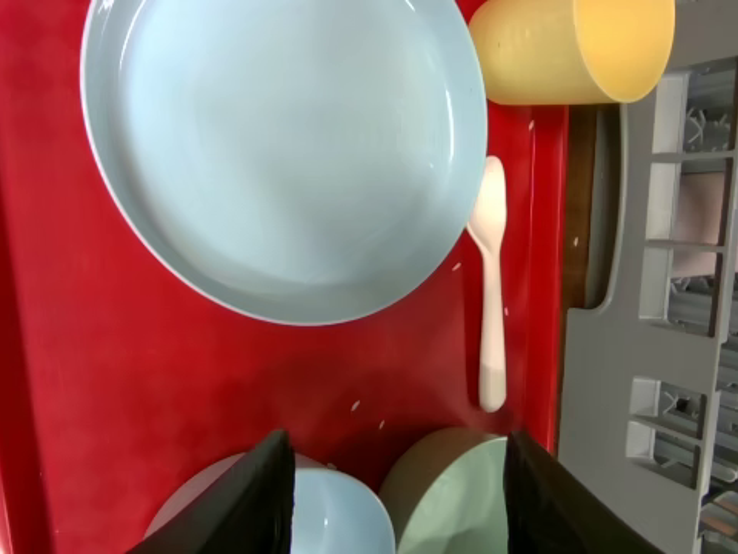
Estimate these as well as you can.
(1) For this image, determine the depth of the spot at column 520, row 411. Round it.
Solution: 33 centimeters
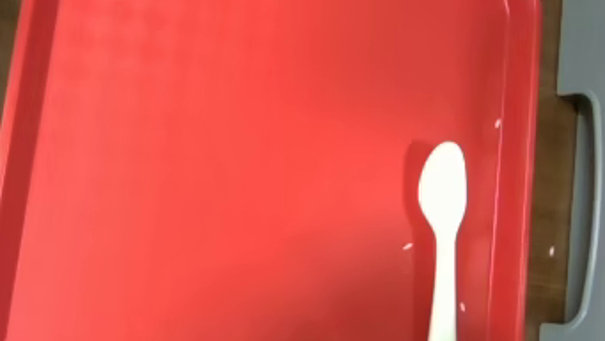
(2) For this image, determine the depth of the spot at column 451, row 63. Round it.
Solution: 37 centimeters
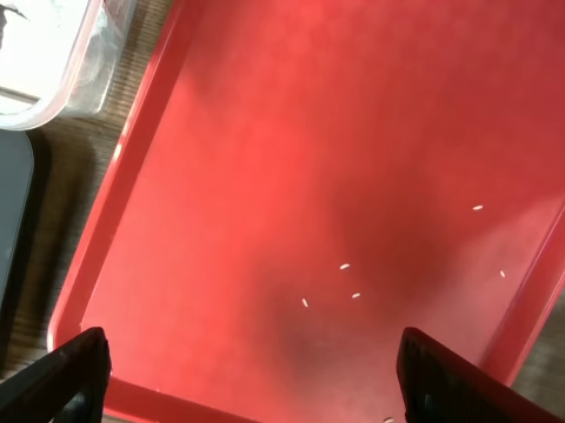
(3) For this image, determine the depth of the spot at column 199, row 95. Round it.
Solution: 22 centimeters
